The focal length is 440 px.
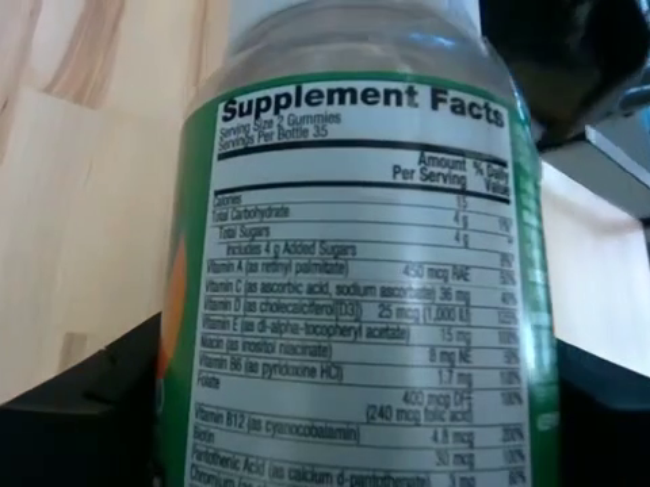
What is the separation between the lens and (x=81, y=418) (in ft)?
0.163

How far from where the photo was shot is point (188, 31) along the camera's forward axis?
302 mm

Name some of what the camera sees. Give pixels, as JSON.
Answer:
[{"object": "clear supplement bottle", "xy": [354, 272]}]

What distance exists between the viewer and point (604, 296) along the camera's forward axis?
0.998ft

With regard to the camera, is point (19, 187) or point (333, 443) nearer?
point (333, 443)

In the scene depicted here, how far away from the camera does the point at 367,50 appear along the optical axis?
0.202ft

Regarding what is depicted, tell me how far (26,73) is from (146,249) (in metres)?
0.116

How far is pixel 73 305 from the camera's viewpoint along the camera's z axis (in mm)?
222

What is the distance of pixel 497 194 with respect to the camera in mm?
62

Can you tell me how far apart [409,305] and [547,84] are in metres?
0.132

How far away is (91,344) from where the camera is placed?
8.81 inches

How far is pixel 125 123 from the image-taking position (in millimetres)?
258

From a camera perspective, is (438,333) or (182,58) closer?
(438,333)

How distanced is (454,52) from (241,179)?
0.036 metres

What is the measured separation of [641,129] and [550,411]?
492.3 centimetres

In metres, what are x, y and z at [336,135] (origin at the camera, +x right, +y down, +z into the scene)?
(0.001, -0.014, 0.058)

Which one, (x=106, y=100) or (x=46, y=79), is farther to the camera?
(x=106, y=100)

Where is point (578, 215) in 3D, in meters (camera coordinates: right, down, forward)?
(0.167, -0.018, 0.303)
